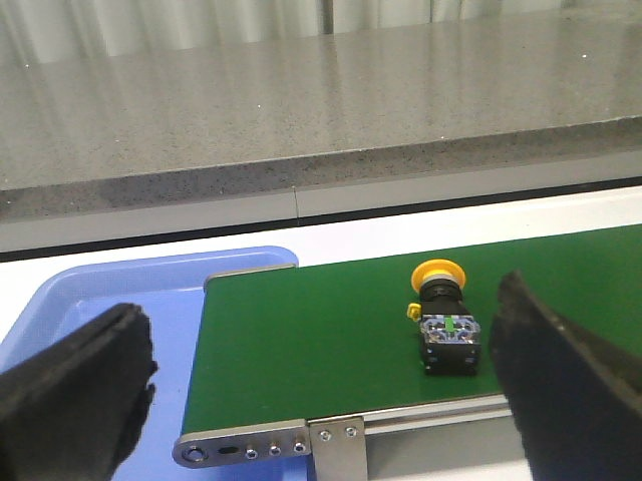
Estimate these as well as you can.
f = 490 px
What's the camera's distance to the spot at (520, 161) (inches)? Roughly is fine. 23 in
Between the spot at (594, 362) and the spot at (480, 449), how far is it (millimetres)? 317 mm
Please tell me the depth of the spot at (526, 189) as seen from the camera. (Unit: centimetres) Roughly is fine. 62 cm
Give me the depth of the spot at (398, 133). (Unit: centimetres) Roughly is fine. 61 cm
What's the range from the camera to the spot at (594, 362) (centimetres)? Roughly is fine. 7 cm
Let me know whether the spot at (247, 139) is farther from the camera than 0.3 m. yes
